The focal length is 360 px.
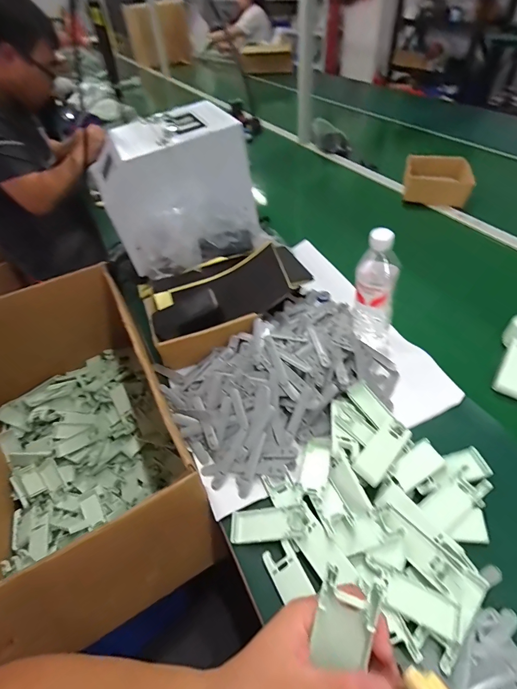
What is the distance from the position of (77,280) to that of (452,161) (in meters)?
1.19

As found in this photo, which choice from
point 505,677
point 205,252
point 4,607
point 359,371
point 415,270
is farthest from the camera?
point 415,270

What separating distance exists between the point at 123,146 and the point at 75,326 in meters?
0.49

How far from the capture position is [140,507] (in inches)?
18.14

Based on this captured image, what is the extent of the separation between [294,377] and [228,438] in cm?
14.0

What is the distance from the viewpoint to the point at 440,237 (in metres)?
1.20

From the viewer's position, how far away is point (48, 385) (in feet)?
3.22

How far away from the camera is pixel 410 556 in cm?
42.5

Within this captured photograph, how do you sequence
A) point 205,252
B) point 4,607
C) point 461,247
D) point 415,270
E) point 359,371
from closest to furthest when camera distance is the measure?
point 4,607 < point 359,371 < point 205,252 < point 461,247 < point 415,270

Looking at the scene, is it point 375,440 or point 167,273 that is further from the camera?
point 167,273

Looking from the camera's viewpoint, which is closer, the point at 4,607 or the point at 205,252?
the point at 4,607

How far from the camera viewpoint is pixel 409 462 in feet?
1.66

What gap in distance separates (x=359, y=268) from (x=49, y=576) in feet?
2.00

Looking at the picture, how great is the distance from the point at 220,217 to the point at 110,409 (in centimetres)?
57.8

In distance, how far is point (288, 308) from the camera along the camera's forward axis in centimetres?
72.6

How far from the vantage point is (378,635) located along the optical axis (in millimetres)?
234

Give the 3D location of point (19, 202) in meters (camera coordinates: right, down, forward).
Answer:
(-0.894, -0.530, 1.338)

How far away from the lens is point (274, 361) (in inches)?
23.45

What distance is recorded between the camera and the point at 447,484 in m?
0.48

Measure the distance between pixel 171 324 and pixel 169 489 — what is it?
0.33 metres

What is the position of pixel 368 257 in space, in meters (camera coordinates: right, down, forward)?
(0.175, -0.139, 0.572)

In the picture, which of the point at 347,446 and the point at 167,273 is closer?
the point at 347,446

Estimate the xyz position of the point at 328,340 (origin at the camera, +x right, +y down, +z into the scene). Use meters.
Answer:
(0.120, -0.007, 0.612)
